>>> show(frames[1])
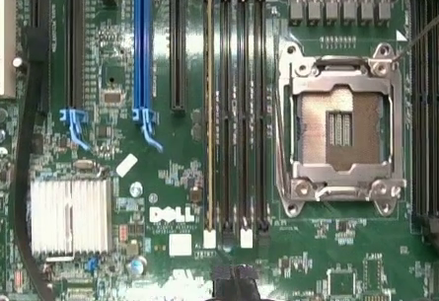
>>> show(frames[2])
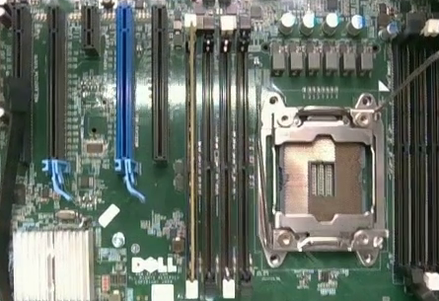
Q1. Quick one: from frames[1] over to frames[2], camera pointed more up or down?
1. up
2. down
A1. 1

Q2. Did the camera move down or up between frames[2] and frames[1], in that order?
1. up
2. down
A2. 2

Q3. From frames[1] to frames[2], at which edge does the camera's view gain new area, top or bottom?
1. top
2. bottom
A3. 1

